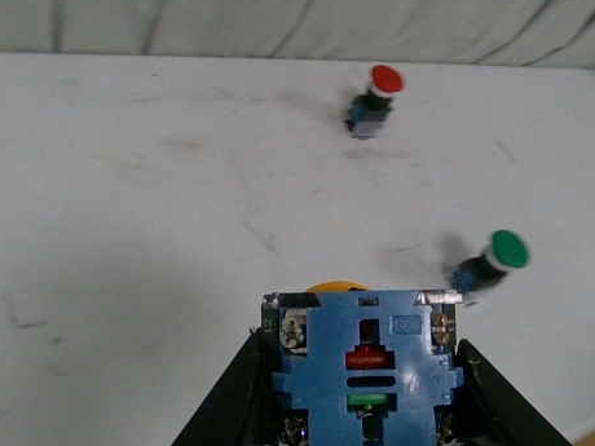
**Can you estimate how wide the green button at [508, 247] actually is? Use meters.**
0.030 meters

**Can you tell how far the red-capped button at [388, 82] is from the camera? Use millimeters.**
520 millimeters

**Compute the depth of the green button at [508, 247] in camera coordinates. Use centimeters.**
43.4 centimeters

